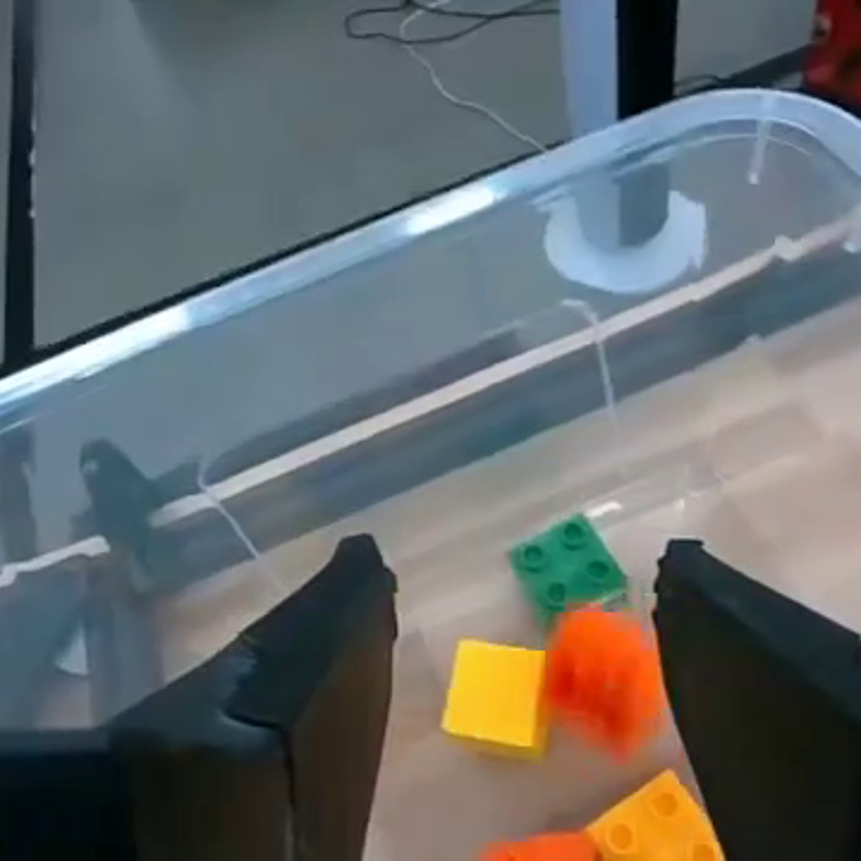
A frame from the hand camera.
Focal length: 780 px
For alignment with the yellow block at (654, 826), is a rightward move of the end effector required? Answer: yes
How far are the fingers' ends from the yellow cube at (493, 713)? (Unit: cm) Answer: 15.0
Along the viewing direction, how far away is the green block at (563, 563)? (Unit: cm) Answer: 27.4
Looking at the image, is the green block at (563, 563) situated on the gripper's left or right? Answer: right
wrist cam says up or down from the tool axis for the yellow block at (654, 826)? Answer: down
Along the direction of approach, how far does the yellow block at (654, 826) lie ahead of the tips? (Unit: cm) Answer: 7.8
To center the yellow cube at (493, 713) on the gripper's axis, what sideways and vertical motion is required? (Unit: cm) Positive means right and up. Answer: (0.1, -10.9)
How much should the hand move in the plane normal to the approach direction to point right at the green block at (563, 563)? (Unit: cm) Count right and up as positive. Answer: (2.7, -8.0)
